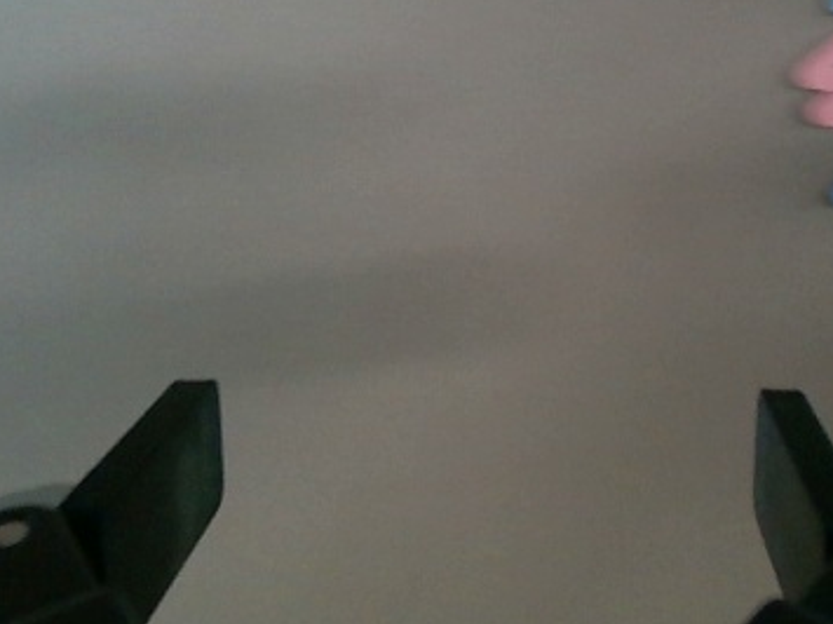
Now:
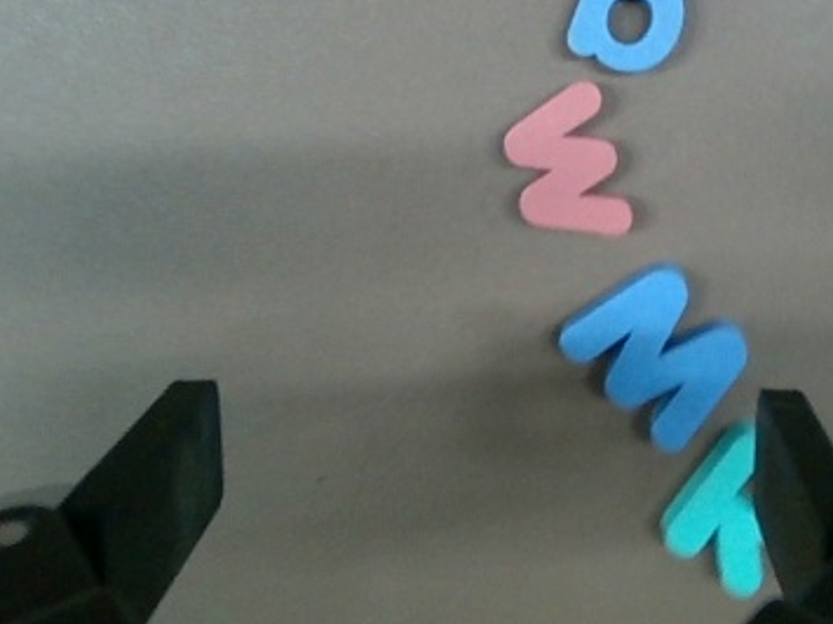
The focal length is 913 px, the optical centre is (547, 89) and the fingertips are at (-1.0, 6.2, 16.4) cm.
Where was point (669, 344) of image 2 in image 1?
out of view
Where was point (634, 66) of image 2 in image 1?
out of view
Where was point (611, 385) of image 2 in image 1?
out of view
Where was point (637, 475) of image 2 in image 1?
out of view
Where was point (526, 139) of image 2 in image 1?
[806, 70]
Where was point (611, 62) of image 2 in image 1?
out of view
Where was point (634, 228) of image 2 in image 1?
out of view
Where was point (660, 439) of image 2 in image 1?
out of view
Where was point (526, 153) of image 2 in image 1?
[807, 80]
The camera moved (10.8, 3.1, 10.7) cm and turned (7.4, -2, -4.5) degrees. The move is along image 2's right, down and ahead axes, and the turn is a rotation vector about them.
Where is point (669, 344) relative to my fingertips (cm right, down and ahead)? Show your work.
In image 1: out of view, so can't triangulate
Depth ≈ 21.0 cm
Right of the camera = (x - centre x) * depth / focal length = (669 - 547) * 21.0 / 913 = 2.8 cm
Down from the camera = (y - centre y) * depth / focal length = (344 - 89) * 21.0 / 913 = 5.9 cm
Offset = (right, down, depth) - fingertips = (2.8, 5.9, 21.0) - (-1.0, 6.2, 16.4) = (3.8, -0.3, 4.6) cm
Would the fingertips close on that exact spot? no
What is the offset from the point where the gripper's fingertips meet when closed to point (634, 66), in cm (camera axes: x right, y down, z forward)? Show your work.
In image 1: out of view, so can't triangulate
Depth ≈ 20.3 cm
Right of the camera = (x - centre x) * depth / focal length = (634 - 547) * 20.3 / 913 = 1.9 cm
Down from the camera = (y - centre y) * depth / focal length = (66 - 89) * 20.3 / 913 = -0.5 cm
Offset = (right, down, depth) - fingertips = (1.9, -0.5, 20.3) - (-1.0, 6.2, 16.4) = (2.9, -6.7, 3.9) cm
Would the fingertips close on that exact spot? no
